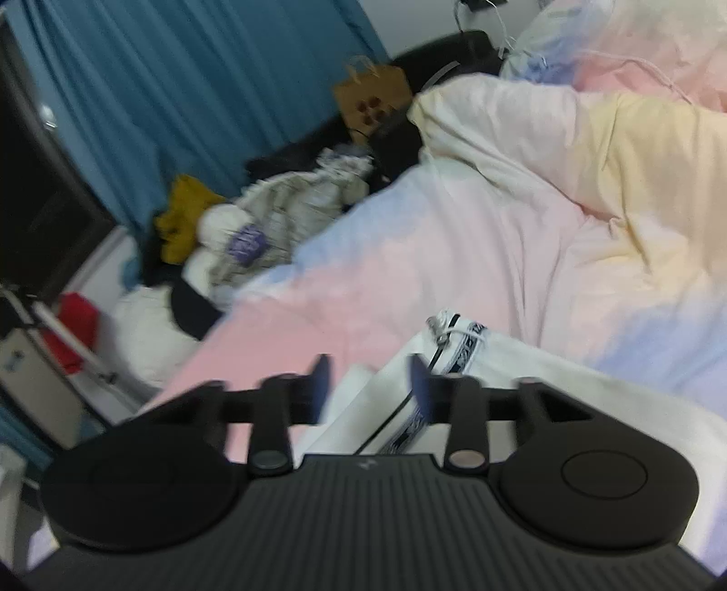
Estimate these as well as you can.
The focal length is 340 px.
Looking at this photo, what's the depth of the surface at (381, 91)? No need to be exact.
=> I'd say 46 inches.
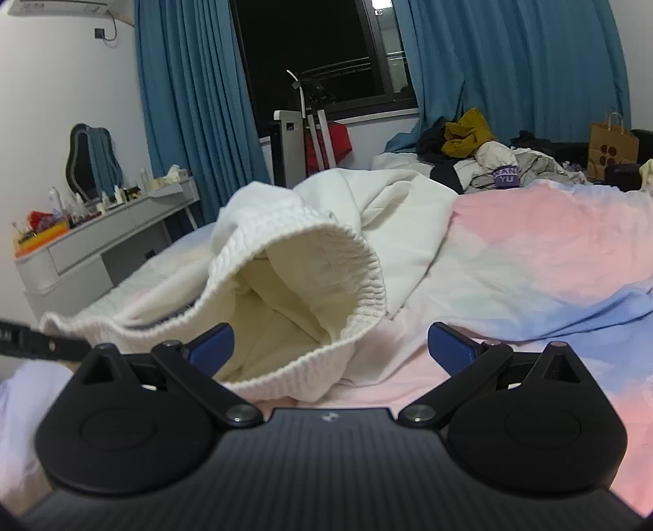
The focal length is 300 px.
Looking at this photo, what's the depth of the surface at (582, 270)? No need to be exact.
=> I'd say 12 inches.
